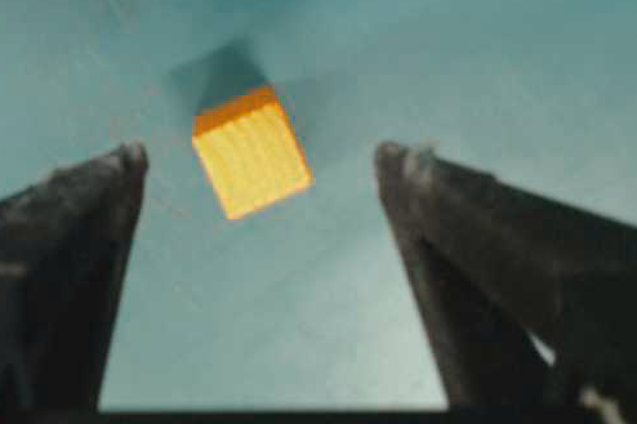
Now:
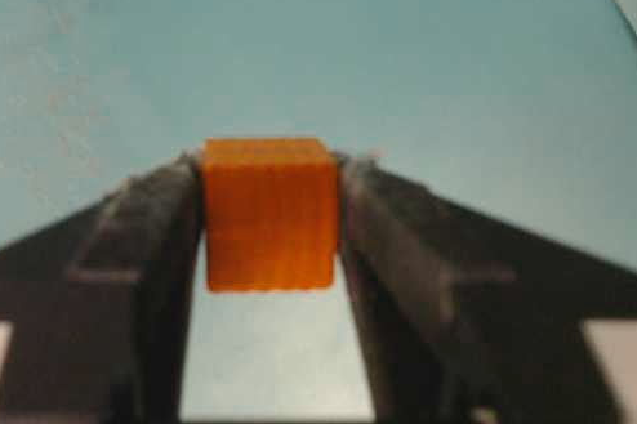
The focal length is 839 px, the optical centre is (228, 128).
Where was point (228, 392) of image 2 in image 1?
out of view
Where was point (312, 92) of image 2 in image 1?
[507, 148]
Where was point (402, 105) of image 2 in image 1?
out of view
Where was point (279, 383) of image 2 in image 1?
out of view
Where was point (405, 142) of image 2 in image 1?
out of view
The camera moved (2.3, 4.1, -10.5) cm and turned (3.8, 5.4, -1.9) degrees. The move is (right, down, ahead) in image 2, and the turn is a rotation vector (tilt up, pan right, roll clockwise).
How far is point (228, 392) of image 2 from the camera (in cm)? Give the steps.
Match in image 1: out of view, so can't triangulate
Depth by eye: about 37.5 cm
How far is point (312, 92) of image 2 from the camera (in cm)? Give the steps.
Match in image 1: (507, 148)
Lens distortion: small
Without the rotation = (507, 148) rotated by (-3.8, -5.4, 1.9) degrees = (421, 210)
Disparity in y = 210 - 92 = 118 px
Pixels from centre = 210 - 128 = 82 px
Depth = (focal length * move down - pixels from centre * move ahead) / disparity = (839 * 4.1 - 82 * (-10.5)) / 118 = (3439.9 - (-861)) / 118 = 4300.9 / 118 = 36.4 cm
